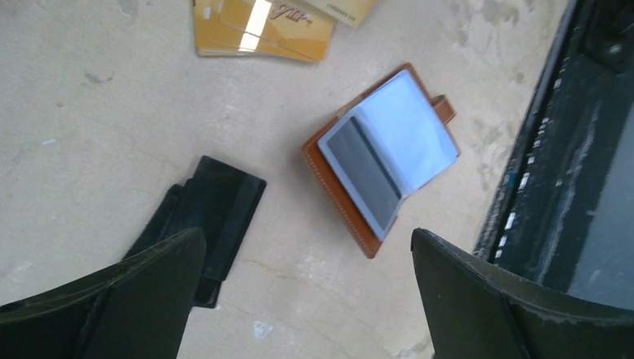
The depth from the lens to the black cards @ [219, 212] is 26.8 cm.
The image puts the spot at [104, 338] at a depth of 8.1 cm.
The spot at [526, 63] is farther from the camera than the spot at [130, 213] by 9.8 cm.
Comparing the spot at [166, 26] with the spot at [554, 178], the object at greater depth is the spot at [554, 178].
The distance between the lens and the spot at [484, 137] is 35.1 cm.
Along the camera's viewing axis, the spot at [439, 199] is 34.0 cm out.
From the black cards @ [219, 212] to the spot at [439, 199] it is 20.8 cm.
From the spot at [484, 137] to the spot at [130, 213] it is 33.0 cm.
